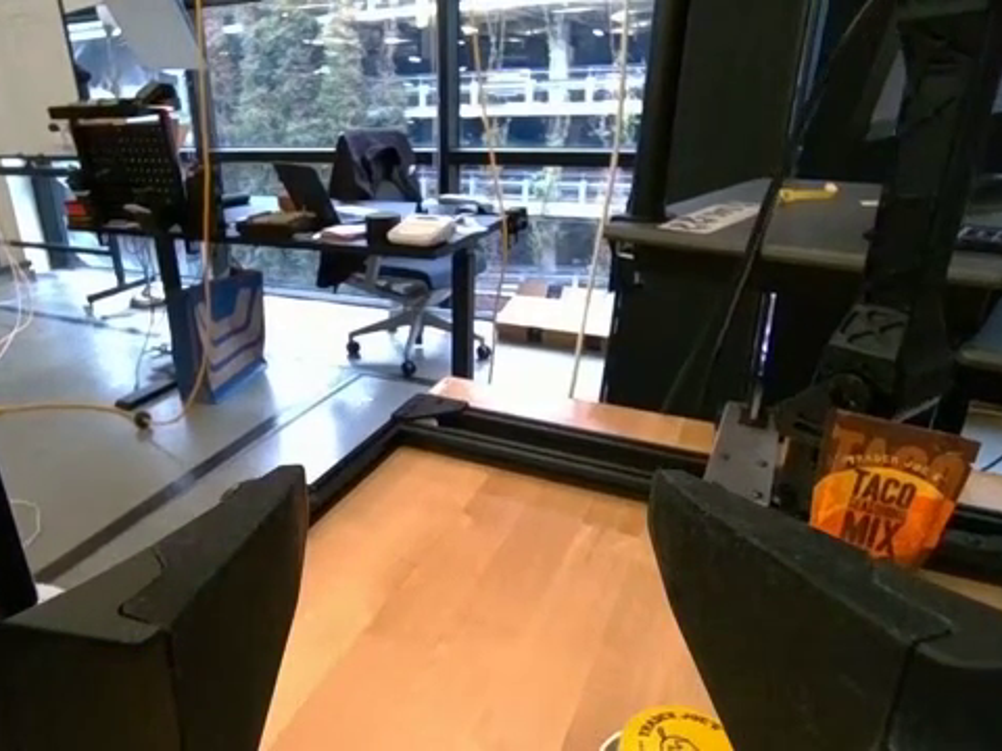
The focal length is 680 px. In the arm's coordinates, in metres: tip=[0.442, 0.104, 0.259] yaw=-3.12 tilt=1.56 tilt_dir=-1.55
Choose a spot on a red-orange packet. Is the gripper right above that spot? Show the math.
Red-orange packet: pixel (892, 476)
Going straight down, the gripper lands: below the image
Error right in the image ≈ 0.304 m
Error up in the image ≈ 0.288 m
Image right, in the arm's axes = (cos(yaw), sin(yaw)) = (cos(-3.12), sin(-3.12)) = (-1.000, -0.022)
Image up, in the arm's axes = (-sin(yaw), cos(yaw)) = (0.022, -1.000)
Move = error right × image right + error up × image up = 0.304 × (-1.000, -0.022) + 0.288 × (0.022, -1.000) = (-0.298, -0.295) m
Target = tip + move = (0.442, 0.104) + (-0.298, -0.295) = (0.144, -0.191) m
Distance to move = √((-0.298)² + (-0.295)²) = 0.419 m
Lined up (within 0.02 m)? 0.419 ≥ 0.02, so no
